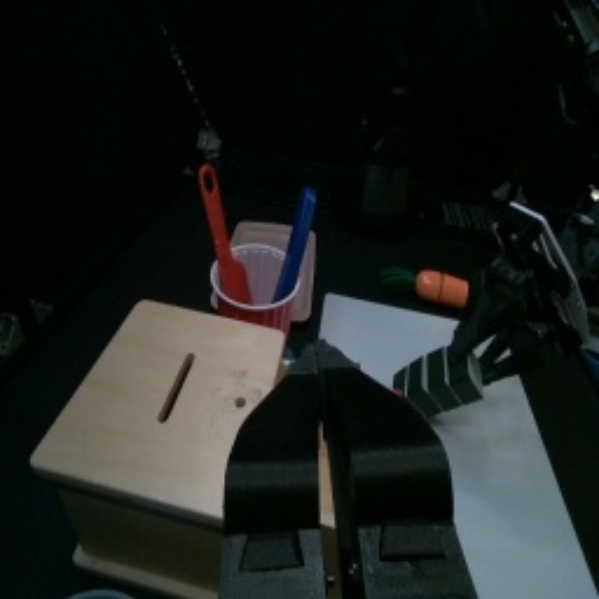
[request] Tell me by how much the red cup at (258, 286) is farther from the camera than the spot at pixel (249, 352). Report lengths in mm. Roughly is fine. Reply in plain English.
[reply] With the spot at pixel (249, 352) set to zero depth, the red cup at (258, 286) sits at 126 mm.
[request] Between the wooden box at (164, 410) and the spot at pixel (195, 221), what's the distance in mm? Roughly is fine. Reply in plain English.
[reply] Between the wooden box at (164, 410) and the spot at pixel (195, 221), the distance is 465 mm.
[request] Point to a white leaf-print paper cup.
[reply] I don't see the white leaf-print paper cup anywhere in the frame.
